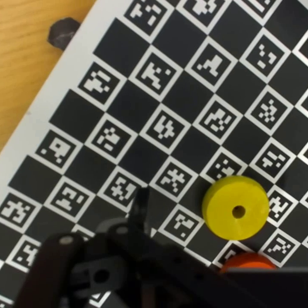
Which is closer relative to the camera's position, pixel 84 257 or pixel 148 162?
pixel 84 257

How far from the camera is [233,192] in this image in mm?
164

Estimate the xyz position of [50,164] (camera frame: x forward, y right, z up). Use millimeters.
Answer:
(165, -52, -5)

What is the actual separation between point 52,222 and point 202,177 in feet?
0.279

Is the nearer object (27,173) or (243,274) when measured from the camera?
(243,274)

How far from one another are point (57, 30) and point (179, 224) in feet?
0.393

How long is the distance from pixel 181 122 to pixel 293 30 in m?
0.073

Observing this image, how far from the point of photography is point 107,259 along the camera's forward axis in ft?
0.369

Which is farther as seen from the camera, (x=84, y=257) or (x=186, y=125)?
(x=186, y=125)

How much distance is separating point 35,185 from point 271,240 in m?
0.137

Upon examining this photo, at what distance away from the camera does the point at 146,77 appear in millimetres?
156

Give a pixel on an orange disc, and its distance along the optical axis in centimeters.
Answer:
(249, 261), 17.7 centimeters

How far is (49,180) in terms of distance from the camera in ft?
0.549

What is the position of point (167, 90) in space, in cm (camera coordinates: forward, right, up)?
(15.8, 0.7, 3.2)

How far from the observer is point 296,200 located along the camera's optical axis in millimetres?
178

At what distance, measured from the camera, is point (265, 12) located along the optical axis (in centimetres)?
15.1

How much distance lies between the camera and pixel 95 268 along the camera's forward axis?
11.3cm

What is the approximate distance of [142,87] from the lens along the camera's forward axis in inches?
6.20
